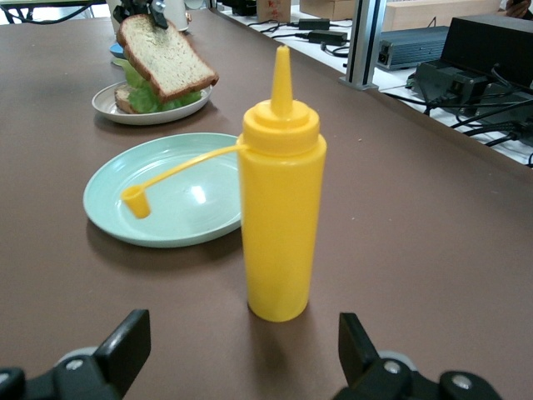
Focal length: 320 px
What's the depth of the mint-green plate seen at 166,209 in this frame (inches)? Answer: Close to 13.0 inches.
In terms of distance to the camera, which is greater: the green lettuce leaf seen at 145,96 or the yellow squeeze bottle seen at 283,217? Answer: The green lettuce leaf is the farther one.
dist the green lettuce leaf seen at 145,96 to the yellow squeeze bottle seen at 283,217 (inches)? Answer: It's about 17.0 inches.
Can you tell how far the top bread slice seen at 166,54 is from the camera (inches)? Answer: That's 19.5 inches.
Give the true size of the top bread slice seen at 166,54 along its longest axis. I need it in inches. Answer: Estimated 5.7 inches.
